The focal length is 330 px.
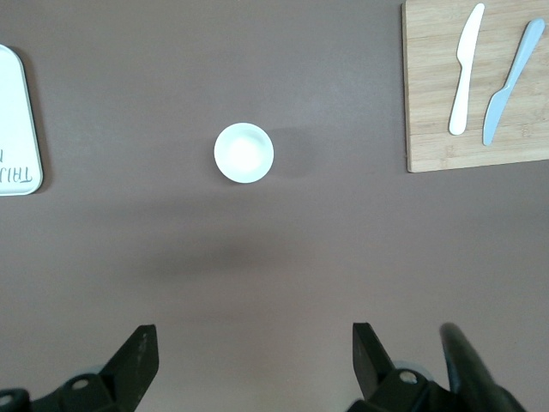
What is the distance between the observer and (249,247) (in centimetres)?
53.1

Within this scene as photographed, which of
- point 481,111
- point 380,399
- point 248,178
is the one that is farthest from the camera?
point 481,111

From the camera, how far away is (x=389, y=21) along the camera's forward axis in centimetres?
46.5

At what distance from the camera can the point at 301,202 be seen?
516mm

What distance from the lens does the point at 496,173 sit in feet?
1.642

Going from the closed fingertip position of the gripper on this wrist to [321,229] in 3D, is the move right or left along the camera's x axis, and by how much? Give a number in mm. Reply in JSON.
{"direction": "right", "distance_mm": 81}

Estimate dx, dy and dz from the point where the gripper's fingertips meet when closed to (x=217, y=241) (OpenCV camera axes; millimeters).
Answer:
(-83, -5, 367)

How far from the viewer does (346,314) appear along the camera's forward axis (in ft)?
1.800

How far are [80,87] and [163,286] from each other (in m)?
0.332

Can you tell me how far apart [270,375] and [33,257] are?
17.48 inches

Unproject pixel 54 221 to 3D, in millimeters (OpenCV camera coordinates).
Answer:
(-358, 23, 530)

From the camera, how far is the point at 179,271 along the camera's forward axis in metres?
0.541

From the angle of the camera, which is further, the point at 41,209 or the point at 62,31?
the point at 41,209

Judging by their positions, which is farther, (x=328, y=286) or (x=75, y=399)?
(x=328, y=286)

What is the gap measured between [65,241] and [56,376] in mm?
253

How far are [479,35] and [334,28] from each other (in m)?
0.197

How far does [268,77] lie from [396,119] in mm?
199

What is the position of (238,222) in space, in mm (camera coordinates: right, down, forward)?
(-61, 24, 524)

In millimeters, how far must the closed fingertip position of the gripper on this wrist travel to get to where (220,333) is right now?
433

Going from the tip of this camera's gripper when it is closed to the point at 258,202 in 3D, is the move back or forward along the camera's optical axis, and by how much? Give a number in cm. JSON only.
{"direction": "forward", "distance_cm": 35.4}

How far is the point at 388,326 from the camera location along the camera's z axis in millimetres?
551

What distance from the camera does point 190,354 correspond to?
56.9 centimetres

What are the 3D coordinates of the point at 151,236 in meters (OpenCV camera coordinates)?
(-0.201, 0.047, 0.531)

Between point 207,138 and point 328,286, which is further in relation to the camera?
point 328,286

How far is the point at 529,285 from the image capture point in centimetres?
53.3

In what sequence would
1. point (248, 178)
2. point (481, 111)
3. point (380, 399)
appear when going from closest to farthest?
point (380, 399) → point (248, 178) → point (481, 111)

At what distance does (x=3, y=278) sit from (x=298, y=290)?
0.493 metres
